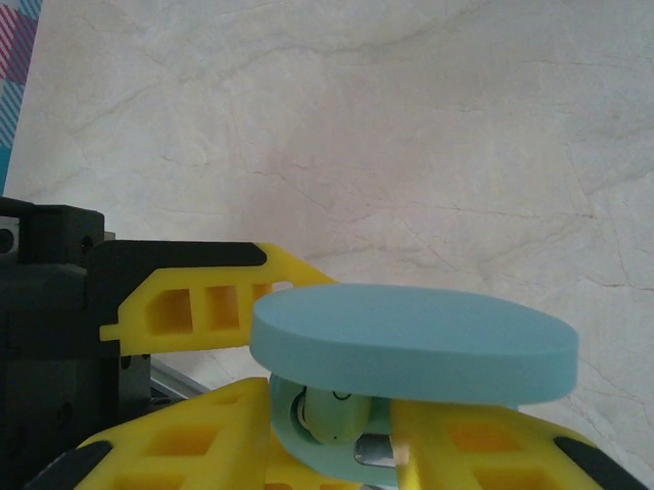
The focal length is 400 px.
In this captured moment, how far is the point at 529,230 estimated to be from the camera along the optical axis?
12.40 inches

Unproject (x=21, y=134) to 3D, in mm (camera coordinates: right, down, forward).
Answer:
(-375, -140, 497)

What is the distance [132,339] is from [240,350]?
330 millimetres

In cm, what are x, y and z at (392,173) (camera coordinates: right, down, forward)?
(6.1, -6.4, 34.8)

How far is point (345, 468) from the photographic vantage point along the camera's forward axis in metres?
0.095

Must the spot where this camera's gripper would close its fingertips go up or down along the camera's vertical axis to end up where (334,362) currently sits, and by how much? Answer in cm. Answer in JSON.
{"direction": "up", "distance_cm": 1.8}

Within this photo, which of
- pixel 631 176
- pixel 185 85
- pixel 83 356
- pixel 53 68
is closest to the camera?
pixel 83 356

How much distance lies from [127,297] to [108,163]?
16.88 inches

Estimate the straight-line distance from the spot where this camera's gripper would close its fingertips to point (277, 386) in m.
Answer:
0.013

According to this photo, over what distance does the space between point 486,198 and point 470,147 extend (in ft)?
0.144

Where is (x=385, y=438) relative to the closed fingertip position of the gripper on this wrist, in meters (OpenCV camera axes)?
(0.013, 0.010, 0.000)

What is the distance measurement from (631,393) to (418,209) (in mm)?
210

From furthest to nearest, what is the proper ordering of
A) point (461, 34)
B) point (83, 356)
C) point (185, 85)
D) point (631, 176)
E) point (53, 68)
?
1. point (53, 68)
2. point (185, 85)
3. point (461, 34)
4. point (631, 176)
5. point (83, 356)

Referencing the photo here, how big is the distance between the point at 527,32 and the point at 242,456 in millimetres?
362

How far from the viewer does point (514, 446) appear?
6.3cm

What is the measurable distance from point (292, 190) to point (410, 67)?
5.84 inches

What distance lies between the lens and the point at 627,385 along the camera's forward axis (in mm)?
297

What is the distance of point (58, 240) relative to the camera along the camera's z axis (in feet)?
0.342

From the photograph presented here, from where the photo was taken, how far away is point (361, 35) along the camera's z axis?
354 millimetres

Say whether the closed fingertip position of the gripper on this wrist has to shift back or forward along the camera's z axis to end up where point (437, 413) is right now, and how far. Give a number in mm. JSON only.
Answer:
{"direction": "back", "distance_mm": 22}

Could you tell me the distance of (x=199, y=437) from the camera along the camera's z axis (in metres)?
0.071

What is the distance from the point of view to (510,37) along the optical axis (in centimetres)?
31.5

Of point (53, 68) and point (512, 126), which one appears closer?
point (512, 126)

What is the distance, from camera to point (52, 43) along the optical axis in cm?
47.4

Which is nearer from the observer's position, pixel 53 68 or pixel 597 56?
pixel 597 56

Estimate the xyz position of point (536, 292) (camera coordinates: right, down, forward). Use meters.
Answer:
(0.169, 0.036, 0.315)

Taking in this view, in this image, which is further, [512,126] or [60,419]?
[512,126]
